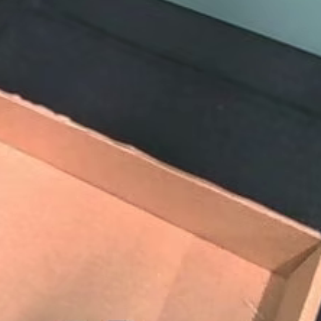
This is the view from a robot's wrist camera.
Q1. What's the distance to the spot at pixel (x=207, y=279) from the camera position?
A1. ~25.7 cm

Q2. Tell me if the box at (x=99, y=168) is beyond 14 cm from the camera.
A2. yes

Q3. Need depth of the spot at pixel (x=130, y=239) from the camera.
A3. ~26.1 cm

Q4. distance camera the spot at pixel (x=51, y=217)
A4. ~26.1 cm

